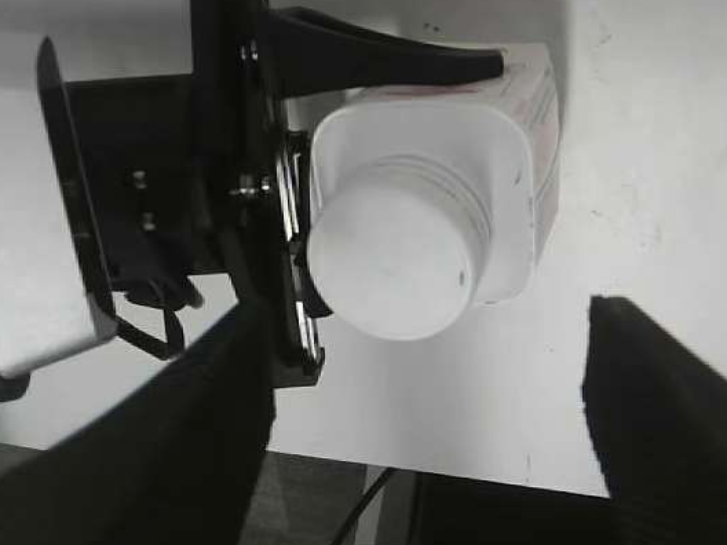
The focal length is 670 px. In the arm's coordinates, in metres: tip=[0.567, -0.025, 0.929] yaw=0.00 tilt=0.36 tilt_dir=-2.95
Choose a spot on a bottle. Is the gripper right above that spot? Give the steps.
Bottle: pixel (523, 165)
Where the gripper would land: (481, 253)
Offset right in the picture ≈ 0.003 m
Offset up in the picture ≈ 0.011 m
Picture right, in the arm's axes = (cos(yaw), sin(yaw)) = (cos(0.00), sin(0.00)) = (1.000, 0.000)
Picture up, in the arm's axes = (-sin(yaw), cos(yaw)) = (0.000, 1.000)
Move = offset right · picture right + offset up · picture up = 0.003 · (1.000, 0.000) + 0.011 · (0.000, 1.000) = (0.003, 0.011) m
Goal = tip + move = (0.567, -0.025) + (0.003, 0.011) = (0.570, -0.014) m
Distance to move = √(0.003² + 0.011²) = 0.011 m
Lined up (within 0.02 m)? 0.011 < 0.02, so yes
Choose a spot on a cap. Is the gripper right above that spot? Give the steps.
Cap: pixel (394, 263)
Where the gripper would land: (481, 253)
Offset right in the picture ≈ -0.018 m
Offset up in the picture ≈ -0.002 m
Picture right, in the arm's axes = (cos(yaw), sin(yaw)) = (cos(0.00), sin(0.00)) = (1.000, 0.000)
Picture up, in the arm's axes = (-sin(yaw), cos(yaw)) = (0.000, 1.000)
Move = offset right · picture right + offset up · picture up = -0.018 · (1.000, 0.000) + (-0.002) · (0.000, 1.000) = (-0.018, -0.002) m
Goal = tip + move = (0.567, -0.025) + (-0.018, -0.002) = (0.549, -0.027) m
Distance to move = √((-0.018)² + (-0.002)²) = 0.018 m
Lined up (within 0.02 m)? 0.018 < 0.02, so yes
